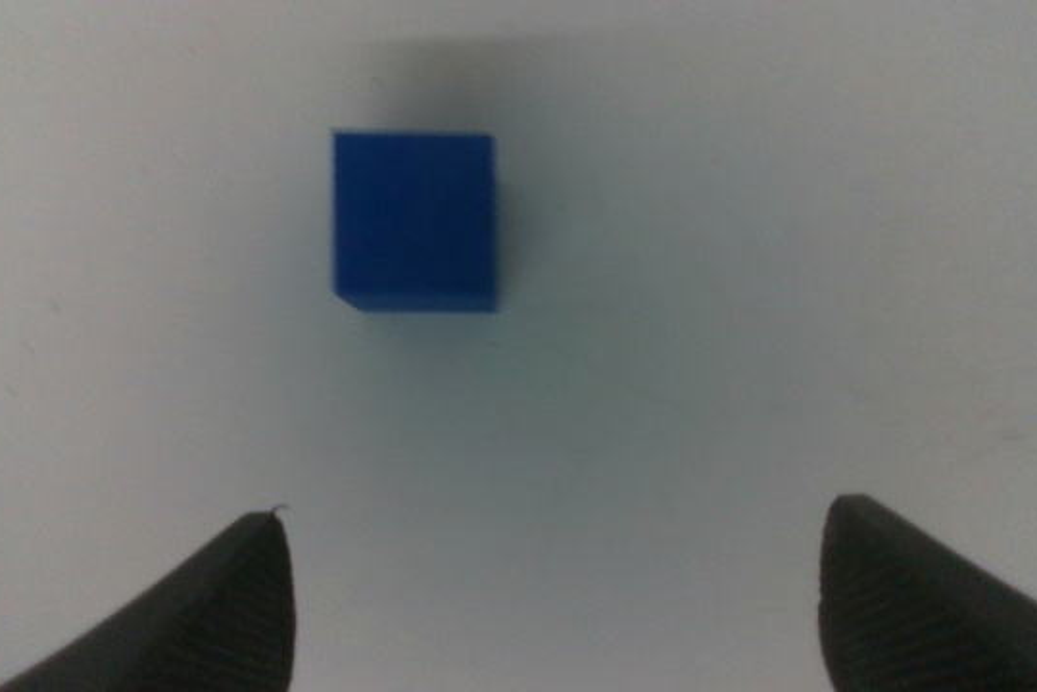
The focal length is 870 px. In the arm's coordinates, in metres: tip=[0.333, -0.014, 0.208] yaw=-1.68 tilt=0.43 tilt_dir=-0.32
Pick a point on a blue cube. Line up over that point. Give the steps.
Blue cube: at (415, 220)
Spot straight below the gripper: (492, 464)
Offset right in the picture ≈ -0.023 m
Offset up in the picture ≈ 0.078 m
Picture right, in the arm's axes = (cos(yaw), sin(yaw)) = (cos(-1.68), sin(-1.68)) = (-0.109, -0.994)
Picture up, in the arm's axes = (-sin(yaw), cos(yaw)) = (0.994, -0.109)
Move = offset right × picture right + offset up × picture up = -0.023 × (-0.109, -0.994) + 0.078 × (0.994, -0.109) = (0.080, 0.014) m
Goal = tip + move = (0.333, -0.014) + (0.080, 0.014) = (0.413, 0.000) m
Length of the move = √(0.080² + 0.014²) = 0.081 m
Lined up before the move (within 0.02 m)? 0.081 ≥ 0.02, so no
